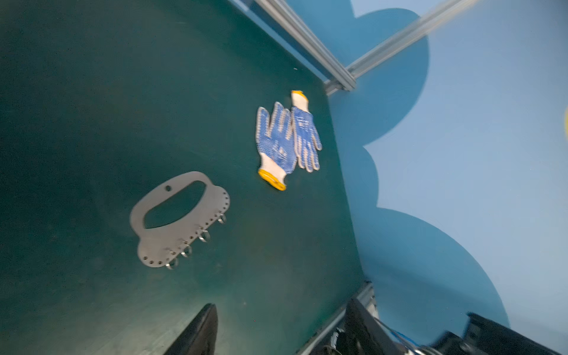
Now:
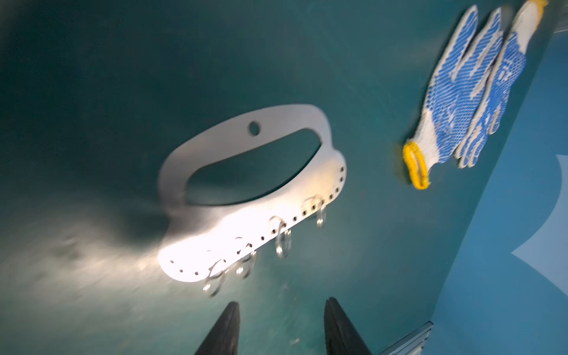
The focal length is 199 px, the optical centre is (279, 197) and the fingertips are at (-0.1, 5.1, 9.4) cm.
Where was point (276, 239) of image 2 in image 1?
[199, 236]
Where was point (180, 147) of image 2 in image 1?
[136, 205]
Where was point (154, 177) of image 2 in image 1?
[128, 220]
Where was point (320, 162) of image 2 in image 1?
[209, 193]
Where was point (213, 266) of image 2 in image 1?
[168, 257]
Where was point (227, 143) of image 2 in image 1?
[157, 197]
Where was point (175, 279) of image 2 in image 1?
[150, 267]
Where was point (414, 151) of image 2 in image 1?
[264, 172]
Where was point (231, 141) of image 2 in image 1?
[158, 196]
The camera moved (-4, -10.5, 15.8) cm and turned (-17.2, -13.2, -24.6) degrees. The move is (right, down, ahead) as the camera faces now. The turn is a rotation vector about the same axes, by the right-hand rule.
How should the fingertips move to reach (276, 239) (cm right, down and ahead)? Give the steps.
Match in image 1: (199, 236)
Lens distortion: small
Without the rotation = (199, 236) rotated by (17.2, 13.2, 24.6) degrees = (251, 151)
Disparity in y = 151 - 239 = -88 px
Pixels from centre = 151 - 197 = -46 px
Depth = (focal length · move down - pixels from centre · move ahead) / disparity = (199 · (-10.5) - (-46) · 15.8) / (-88) = (-2089.5 - (-726.8)) / (-88) = -1362.7 / (-88) = 15.5 cm
Right of the camera ≈ -0.3 cm
Down from the camera ≈ 3.0 cm
Offset = (right, down, depth) - fingertips = (-0.3, 3.0, 15.5) - (-0.1, 5.1, 9.4) = (-0.2, -2.1, 6.1) cm
Between the fingers? no
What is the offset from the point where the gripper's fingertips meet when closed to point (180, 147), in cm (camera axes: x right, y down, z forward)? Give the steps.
Match in image 1: (136, 205)
Lens distortion: small, but non-square pixels can throw off triangulation
Depth ≈ 10.4 cm
Right of the camera = (x - centre x) · depth / focal length = (180 - 279) · 10.4 / 199 = -5.2 cm
Down from the camera = (y - centre y) · depth / focal length = (147 - 197) · 10.4 / 199 = -2.6 cm
Offset = (right, down, depth) - fingertips = (-5.2, -2.6, 10.4) - (-0.1, 5.1, 9.4) = (-5.1, -7.7, 1.0) cm
Between the fingers? no
